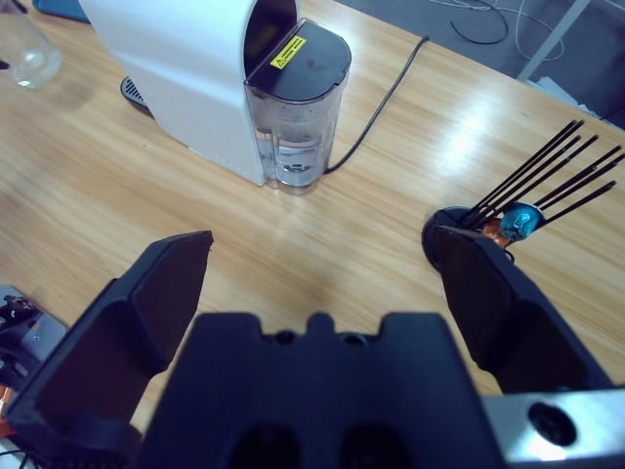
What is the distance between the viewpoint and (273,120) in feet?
0.911

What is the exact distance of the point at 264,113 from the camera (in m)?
0.275

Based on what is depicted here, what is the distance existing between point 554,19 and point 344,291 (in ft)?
8.518

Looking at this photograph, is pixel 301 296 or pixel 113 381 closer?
pixel 113 381

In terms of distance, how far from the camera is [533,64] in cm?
139.0

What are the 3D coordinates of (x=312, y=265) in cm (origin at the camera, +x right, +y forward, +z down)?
(-1.1, 37.6, 2.3)

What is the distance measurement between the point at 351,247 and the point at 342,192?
8.4cm

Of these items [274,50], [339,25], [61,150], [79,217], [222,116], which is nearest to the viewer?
[274,50]

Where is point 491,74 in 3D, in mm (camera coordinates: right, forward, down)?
(306, 512, -309)

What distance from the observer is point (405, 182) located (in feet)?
1.402

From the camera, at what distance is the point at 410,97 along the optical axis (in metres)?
0.483

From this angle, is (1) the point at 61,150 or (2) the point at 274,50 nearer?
(2) the point at 274,50

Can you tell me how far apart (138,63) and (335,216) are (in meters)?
0.282

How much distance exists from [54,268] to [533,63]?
1.954 metres

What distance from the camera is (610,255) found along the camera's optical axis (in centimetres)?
40.7

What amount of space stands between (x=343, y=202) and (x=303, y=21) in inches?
8.20

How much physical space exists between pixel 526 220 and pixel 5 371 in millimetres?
540

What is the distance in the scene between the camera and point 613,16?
6.243 ft

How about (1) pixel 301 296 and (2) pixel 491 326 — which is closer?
(2) pixel 491 326

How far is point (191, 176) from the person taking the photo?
0.408 metres

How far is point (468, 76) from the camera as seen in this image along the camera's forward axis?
507 mm

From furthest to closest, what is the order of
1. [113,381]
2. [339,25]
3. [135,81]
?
1. [339,25]
2. [135,81]
3. [113,381]

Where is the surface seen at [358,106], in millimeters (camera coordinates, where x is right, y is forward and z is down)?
(63, 469, -228)
